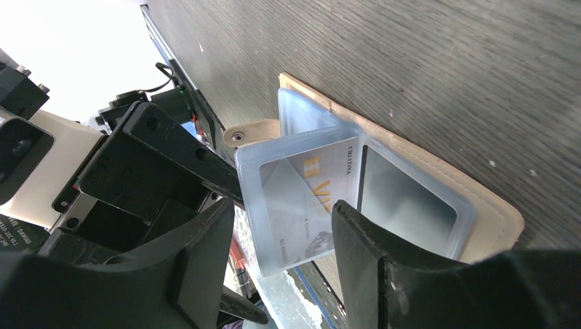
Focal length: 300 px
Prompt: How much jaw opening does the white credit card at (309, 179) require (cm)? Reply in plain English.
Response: The real width of the white credit card at (309, 179) is roughly 5.2 centimeters.

